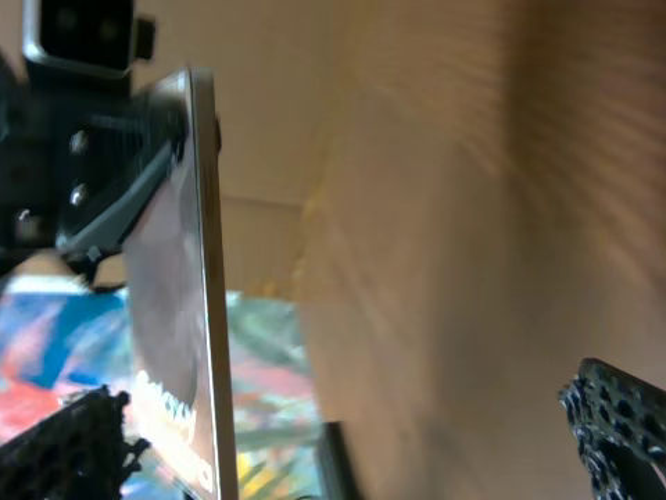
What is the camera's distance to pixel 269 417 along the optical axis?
1.118 meters

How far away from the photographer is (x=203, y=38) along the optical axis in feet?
2.119

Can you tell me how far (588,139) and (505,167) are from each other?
0.069 m

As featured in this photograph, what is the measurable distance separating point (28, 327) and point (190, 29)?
65.1 centimetres

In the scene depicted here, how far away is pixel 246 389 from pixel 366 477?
616mm

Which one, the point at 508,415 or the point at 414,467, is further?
the point at 414,467

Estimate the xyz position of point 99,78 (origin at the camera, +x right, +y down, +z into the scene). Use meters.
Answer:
(-0.114, -0.083, 0.215)

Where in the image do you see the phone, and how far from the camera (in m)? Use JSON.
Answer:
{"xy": [201, 277], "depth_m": 0.151}

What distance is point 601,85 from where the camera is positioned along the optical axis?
0.248 m

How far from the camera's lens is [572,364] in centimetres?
24.9

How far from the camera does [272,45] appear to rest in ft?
2.196

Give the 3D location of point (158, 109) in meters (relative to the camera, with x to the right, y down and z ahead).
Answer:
(-0.063, -0.051, 0.161)

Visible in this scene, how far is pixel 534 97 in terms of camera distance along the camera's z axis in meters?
0.297

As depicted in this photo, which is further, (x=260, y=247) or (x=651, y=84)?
(x=260, y=247)

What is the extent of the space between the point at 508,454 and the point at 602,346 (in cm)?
10.4

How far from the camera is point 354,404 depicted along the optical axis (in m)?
0.544

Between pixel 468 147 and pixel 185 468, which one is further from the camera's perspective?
pixel 468 147

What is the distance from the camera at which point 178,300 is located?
166 mm
